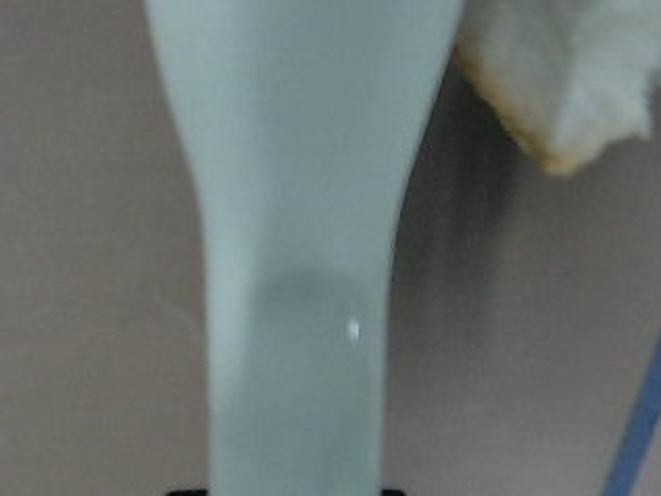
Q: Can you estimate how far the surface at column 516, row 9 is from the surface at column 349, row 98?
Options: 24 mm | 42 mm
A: 42 mm
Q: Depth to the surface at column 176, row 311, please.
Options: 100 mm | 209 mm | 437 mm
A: 209 mm
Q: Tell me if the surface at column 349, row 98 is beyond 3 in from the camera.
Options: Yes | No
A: Yes
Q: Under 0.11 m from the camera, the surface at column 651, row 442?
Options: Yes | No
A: No
